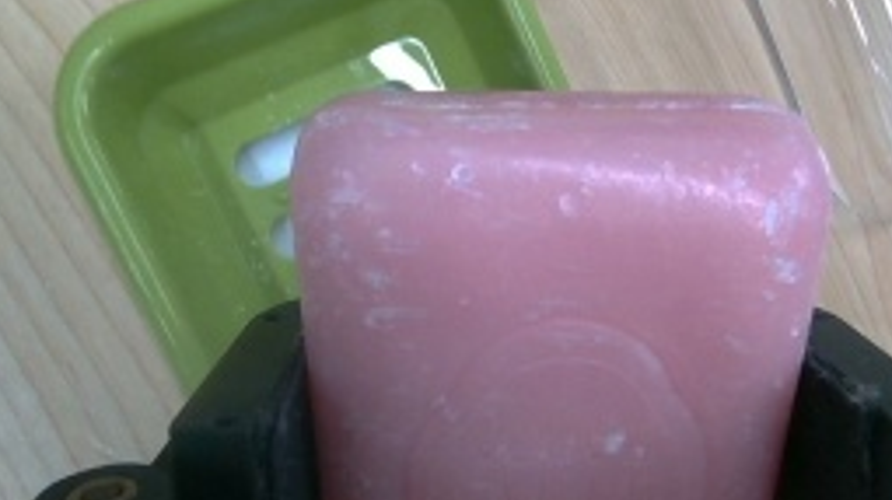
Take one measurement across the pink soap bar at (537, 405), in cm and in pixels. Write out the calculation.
True size ≈ 4.9 cm
Endpoints: (316, 405), (788, 405)
Apparent size = 788 - 316 = 472 px
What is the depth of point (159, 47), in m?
0.138
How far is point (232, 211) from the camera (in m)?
0.156
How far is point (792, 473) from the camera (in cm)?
8.6
